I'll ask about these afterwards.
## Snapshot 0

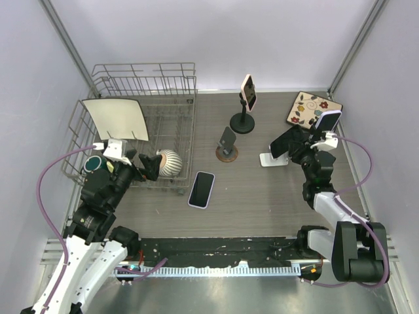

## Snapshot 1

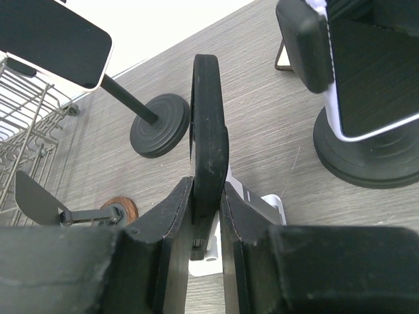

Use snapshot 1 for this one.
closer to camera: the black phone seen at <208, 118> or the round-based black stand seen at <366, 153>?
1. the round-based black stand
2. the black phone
2
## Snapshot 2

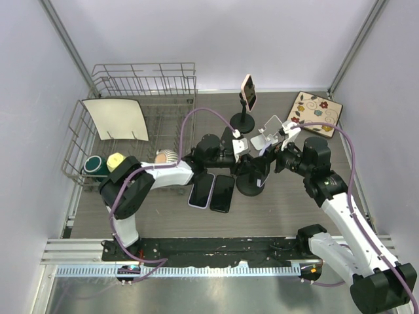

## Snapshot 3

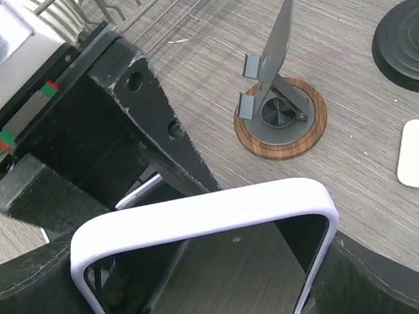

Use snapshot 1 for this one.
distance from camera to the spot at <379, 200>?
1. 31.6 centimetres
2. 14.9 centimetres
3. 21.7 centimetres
3
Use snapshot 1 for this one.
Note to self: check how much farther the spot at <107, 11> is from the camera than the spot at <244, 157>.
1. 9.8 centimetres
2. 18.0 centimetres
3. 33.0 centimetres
2
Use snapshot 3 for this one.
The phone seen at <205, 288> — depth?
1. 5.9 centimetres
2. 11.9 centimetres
2
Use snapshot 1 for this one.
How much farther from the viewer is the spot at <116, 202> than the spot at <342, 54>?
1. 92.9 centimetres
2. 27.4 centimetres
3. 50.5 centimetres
2
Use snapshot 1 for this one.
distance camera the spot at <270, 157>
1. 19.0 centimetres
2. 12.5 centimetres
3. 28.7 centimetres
3
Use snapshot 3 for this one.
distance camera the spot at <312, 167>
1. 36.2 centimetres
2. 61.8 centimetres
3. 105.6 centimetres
1
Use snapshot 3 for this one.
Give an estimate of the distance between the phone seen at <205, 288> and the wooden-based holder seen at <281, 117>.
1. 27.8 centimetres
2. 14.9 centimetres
1
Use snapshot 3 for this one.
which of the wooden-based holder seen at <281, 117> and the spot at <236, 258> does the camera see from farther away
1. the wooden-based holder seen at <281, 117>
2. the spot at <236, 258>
1
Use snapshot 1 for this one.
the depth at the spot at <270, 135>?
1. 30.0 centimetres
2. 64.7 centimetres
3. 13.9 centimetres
1
